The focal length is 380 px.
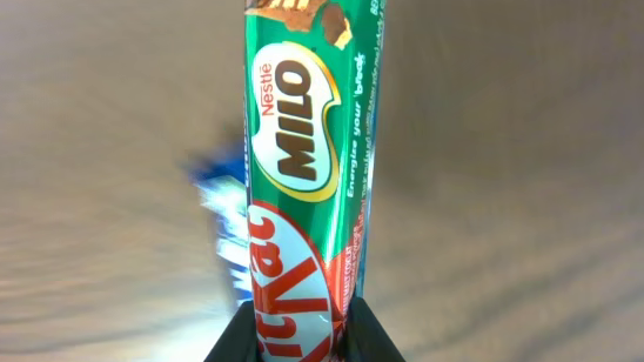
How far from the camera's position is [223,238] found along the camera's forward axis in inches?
6.85

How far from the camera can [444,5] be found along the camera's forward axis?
16.6 centimetres

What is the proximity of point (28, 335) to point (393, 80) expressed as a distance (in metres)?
0.22

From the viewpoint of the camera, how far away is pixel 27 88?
188mm

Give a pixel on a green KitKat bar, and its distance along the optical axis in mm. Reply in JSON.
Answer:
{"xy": [313, 156], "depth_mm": 66}

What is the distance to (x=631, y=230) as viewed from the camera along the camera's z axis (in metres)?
0.16

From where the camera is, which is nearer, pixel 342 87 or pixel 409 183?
pixel 342 87

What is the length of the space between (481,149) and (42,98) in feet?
0.70

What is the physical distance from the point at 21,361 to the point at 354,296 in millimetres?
201

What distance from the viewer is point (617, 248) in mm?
156

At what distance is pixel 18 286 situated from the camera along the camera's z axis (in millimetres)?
186

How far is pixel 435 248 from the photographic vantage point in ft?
0.54

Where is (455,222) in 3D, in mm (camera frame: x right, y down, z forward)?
(56, 18, 163)

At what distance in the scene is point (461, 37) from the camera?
6.49 inches

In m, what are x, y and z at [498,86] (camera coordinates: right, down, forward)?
(0.073, -0.039, 0.163)

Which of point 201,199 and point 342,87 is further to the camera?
point 201,199
